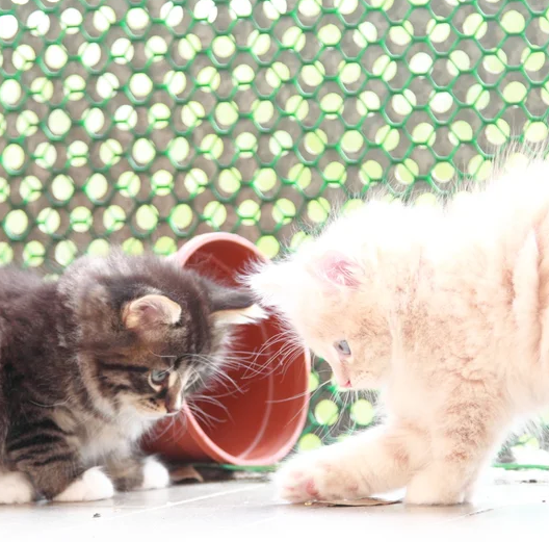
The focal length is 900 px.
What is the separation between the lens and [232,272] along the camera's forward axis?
2871mm

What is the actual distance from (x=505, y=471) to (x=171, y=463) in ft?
3.09

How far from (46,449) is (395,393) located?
81 centimetres

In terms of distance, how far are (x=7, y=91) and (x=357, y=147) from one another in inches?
46.4

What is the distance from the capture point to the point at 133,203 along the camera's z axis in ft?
9.72

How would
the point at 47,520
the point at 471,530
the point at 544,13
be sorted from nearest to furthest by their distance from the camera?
the point at 471,530 < the point at 47,520 < the point at 544,13

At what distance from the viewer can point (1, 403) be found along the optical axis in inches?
81.6

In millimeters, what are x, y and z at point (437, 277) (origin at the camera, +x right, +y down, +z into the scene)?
(336, 13, 1865)

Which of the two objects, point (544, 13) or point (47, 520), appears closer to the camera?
point (47, 520)

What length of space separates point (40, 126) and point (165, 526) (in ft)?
5.89

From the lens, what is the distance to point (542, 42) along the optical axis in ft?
9.06

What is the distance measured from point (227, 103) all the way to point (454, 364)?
4.84 feet

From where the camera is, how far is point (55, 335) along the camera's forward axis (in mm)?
2139

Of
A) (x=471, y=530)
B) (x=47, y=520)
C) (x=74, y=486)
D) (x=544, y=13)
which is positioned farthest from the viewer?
(x=544, y=13)

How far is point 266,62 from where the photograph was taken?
2.92m

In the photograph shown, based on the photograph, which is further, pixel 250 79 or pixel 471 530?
pixel 250 79

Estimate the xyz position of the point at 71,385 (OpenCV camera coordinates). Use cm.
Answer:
(-47, 27, 212)

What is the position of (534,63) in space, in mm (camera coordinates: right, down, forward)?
(801, -636, 2769)

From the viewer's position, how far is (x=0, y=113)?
3003mm

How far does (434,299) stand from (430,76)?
3.93 feet

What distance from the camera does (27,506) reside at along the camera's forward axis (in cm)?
200

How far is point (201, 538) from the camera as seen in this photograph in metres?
1.44
